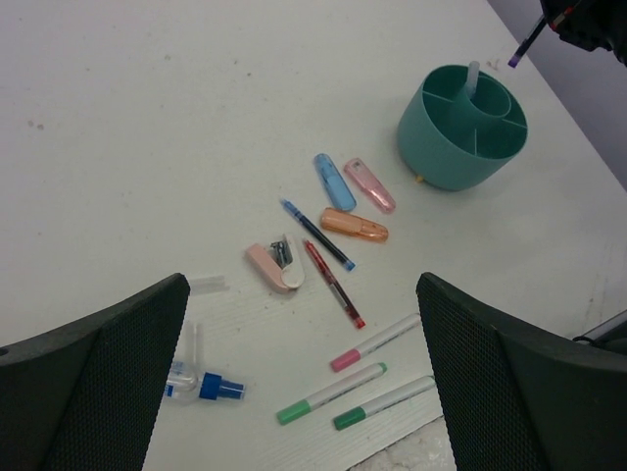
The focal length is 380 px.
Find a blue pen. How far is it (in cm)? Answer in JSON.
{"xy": [290, 208], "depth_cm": 45.6}
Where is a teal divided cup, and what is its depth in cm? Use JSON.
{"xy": [456, 139], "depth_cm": 47.8}
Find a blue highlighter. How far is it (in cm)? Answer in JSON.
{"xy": [338, 191], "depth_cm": 47.3}
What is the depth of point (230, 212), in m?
0.44
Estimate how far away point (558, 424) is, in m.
0.07
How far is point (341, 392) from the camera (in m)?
0.39
